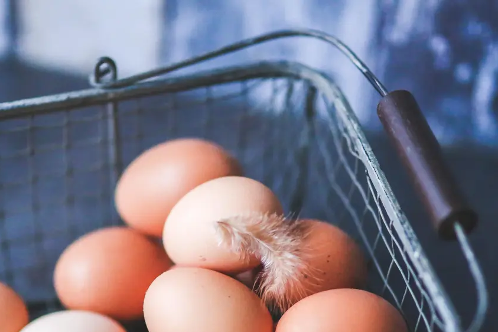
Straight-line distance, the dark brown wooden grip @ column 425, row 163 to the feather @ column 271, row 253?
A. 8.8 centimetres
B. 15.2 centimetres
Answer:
A
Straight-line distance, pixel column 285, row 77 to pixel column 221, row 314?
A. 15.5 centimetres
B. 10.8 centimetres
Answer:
A
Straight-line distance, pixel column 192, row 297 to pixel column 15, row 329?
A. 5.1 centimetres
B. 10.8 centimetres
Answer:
B
